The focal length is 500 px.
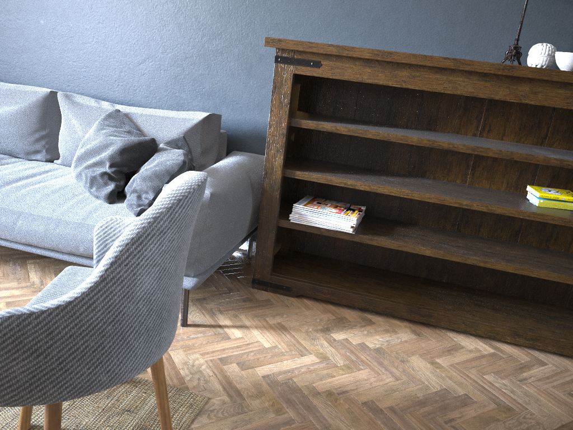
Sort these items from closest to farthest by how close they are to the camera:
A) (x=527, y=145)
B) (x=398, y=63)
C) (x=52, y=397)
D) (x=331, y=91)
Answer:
1. (x=52, y=397)
2. (x=398, y=63)
3. (x=527, y=145)
4. (x=331, y=91)

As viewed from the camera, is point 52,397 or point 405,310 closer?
point 52,397

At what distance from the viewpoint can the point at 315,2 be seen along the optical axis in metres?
2.41

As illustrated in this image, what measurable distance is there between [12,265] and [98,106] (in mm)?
894

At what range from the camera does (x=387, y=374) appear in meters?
1.90

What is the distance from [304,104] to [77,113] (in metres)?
1.15

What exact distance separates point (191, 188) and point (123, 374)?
45cm

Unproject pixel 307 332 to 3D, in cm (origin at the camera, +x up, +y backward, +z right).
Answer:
(-47, -212, 9)

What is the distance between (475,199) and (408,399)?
0.91m

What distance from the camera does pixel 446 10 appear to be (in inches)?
89.3

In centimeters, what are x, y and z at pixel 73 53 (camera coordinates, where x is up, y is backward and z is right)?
(96, -282, -122)

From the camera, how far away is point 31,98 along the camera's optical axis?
8.50 ft

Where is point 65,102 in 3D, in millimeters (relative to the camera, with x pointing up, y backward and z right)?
(616, -2546, -1136)

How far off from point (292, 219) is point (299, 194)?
0.35 m

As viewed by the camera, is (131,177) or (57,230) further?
(131,177)

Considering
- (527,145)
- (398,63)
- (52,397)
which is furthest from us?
(527,145)

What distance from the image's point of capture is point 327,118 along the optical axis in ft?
7.77

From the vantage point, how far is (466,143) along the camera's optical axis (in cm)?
209

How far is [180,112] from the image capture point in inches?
98.9

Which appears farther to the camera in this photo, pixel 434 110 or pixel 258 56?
pixel 258 56

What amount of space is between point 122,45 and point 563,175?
7.71 feet

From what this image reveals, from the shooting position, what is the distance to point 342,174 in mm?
2313

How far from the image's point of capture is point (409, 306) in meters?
2.27
